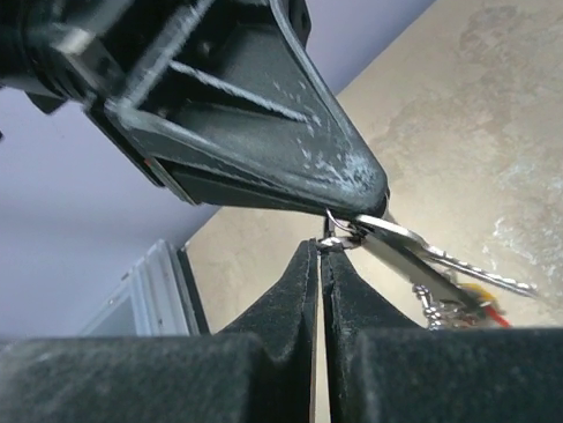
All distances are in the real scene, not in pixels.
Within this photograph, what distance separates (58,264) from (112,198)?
13.8 cm

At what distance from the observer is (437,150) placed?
0.483m

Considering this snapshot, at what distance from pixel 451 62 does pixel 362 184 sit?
465mm

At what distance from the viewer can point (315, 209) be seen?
136mm

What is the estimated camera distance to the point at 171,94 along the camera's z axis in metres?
0.148

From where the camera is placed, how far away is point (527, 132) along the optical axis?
1.392ft

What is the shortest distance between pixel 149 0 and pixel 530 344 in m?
0.156

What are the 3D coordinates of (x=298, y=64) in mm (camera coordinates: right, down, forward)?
(6, -48, 147)

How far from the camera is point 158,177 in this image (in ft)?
0.577

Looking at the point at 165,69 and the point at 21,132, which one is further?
the point at 21,132

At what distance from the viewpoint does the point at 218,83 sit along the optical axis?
0.144 metres

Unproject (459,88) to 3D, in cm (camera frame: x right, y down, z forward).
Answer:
(20.4, -14.1, 49.7)

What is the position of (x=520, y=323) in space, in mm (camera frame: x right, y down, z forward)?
(201, 94, 365)

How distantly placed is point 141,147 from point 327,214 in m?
0.066

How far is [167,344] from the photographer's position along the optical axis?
0.035m

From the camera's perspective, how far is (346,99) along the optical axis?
0.607m

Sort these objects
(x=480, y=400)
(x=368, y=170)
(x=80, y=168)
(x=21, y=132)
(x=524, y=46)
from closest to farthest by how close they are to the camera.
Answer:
(x=480, y=400)
(x=368, y=170)
(x=524, y=46)
(x=21, y=132)
(x=80, y=168)

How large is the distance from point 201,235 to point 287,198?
56.7cm

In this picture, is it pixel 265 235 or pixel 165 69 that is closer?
pixel 165 69

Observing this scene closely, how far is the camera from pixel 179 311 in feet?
2.120

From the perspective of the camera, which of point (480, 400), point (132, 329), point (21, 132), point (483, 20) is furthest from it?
point (132, 329)

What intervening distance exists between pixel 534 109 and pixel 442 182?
116 millimetres

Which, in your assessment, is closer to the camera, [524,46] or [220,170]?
[220,170]
